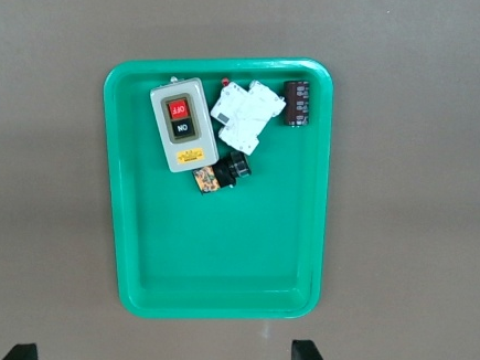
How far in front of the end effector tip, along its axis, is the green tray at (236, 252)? Approx. 0.404 m.
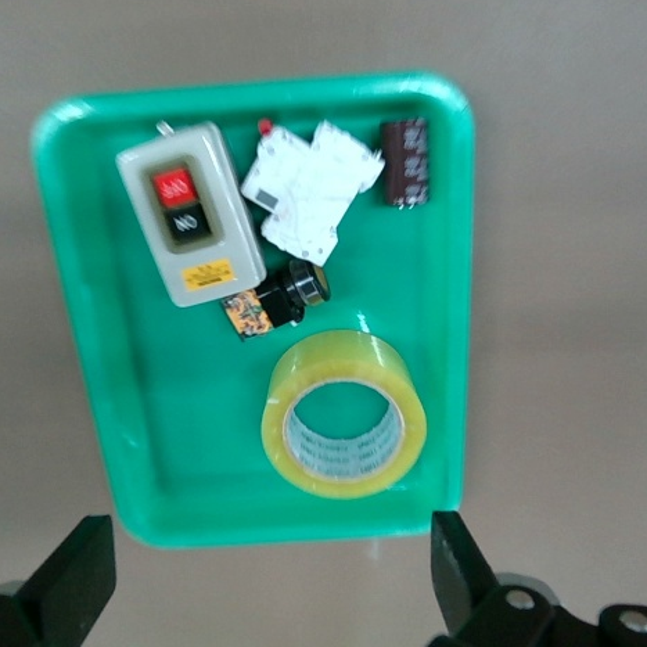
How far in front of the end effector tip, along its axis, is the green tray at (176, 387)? Approx. 0.240 m.
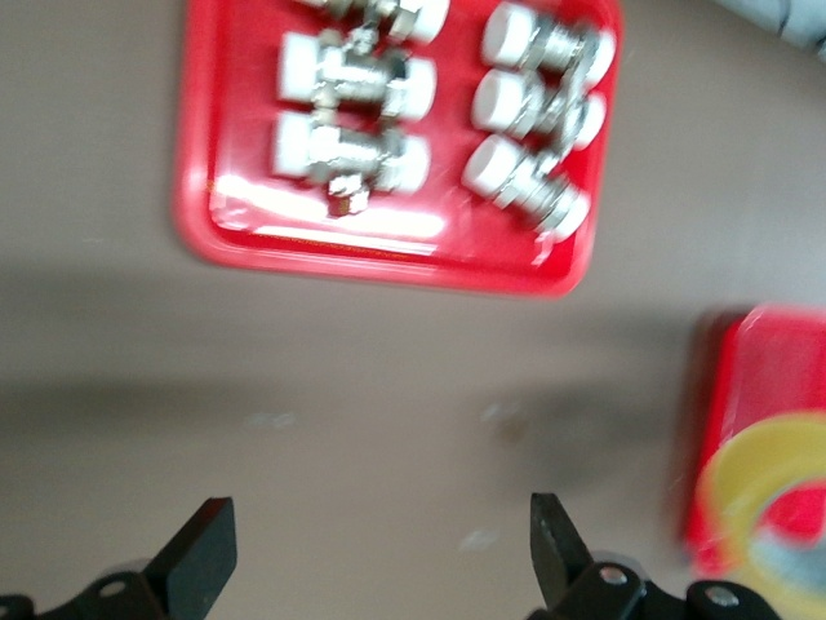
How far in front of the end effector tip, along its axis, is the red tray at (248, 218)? Approx. 0.203 m.
